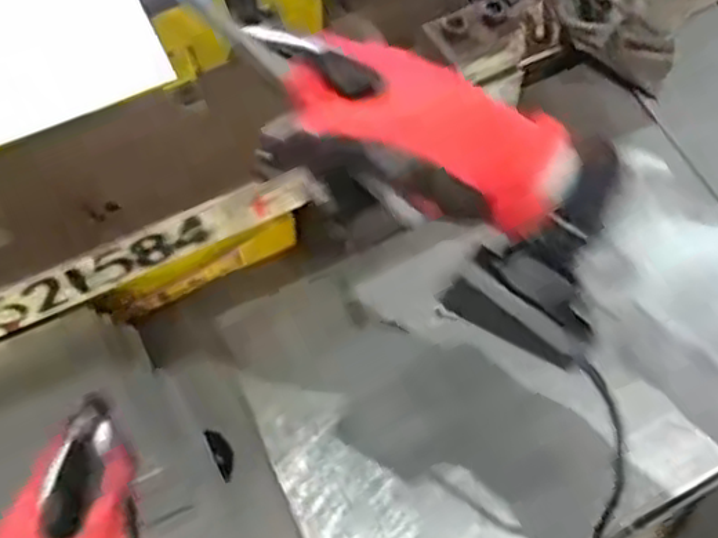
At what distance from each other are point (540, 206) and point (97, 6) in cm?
29.9

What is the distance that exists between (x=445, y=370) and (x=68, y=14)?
349 millimetres

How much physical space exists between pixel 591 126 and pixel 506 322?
0.420m

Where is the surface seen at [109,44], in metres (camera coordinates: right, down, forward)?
(-0.143, -0.130, 0.494)

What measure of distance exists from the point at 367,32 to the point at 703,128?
1.088 feet

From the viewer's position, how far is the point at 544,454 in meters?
0.633

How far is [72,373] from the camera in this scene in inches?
22.64

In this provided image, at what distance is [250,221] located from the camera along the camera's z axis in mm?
570

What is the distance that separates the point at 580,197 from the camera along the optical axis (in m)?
0.367

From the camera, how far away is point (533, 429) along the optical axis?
635 millimetres

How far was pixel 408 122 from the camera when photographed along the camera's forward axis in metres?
0.355

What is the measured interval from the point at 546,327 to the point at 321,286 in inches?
10.95

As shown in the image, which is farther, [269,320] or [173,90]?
[269,320]

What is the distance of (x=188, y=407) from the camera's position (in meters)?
0.607

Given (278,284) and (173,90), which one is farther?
(278,284)

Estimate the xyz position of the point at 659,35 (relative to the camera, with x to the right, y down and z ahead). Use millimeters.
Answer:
(269, -209, 737)

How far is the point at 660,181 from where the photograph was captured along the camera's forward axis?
37.2cm

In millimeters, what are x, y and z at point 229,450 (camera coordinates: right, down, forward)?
(-87, 122, 603)

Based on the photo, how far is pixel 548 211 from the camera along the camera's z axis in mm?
365

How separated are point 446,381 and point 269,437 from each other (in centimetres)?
13.2
